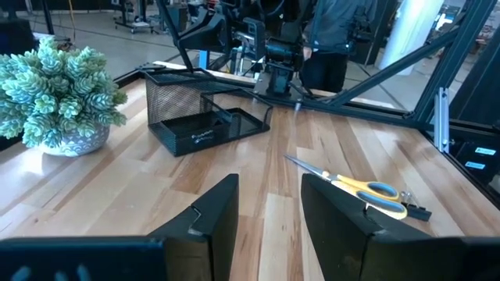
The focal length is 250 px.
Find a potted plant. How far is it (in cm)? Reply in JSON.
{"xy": [61, 96], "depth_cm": 28.8}
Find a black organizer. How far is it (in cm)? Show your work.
Location: (205, 113)
Edges: (207, 73), (212, 146)
Size in the image = sqrt((212 - 207)^2 + (146 - 73)^2) = 73 px
Physical size: about 12.8 cm
Depth = focal length * physical size / size in the image = 250 * 12.8 / 73 = 43.8 cm
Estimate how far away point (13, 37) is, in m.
2.526
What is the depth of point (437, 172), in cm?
46.1
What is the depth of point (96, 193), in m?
0.298
